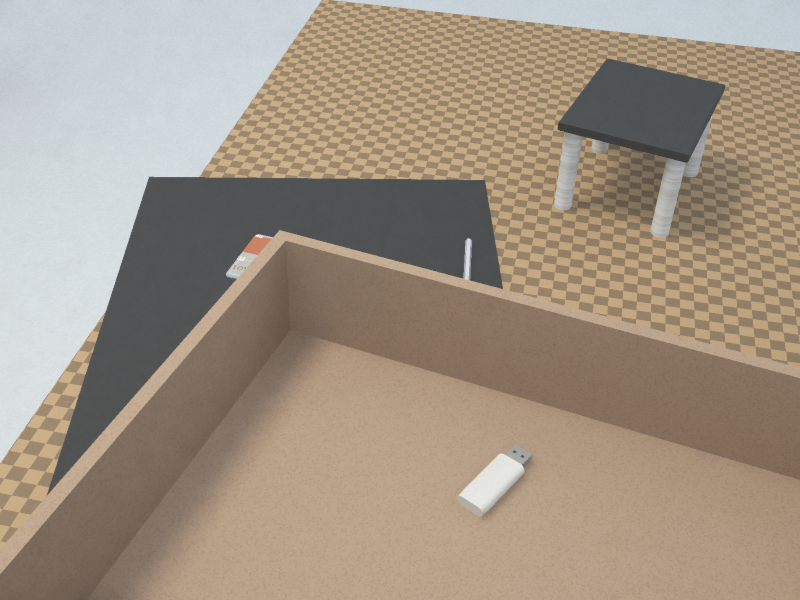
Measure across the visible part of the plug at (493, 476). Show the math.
Real size ≈ 1.7 cm
Edge pixels: (485, 468), (506, 489)
Apparent size = √((506 − 485)² + (489 − 468)²) = 30 px
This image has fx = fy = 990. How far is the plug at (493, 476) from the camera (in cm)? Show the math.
Depth = focal length × real size ÷ apparent size = 990 × 1.7 ÷ 30 = 56.1 cm
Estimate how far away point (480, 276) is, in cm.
70.5
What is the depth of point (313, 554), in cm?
51.4
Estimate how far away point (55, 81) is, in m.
2.21
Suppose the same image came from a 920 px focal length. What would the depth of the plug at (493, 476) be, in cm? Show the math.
Depth = focal length × real size ÷ apparent size = 920 × 1.7 ÷ 30 = 52.1 cm
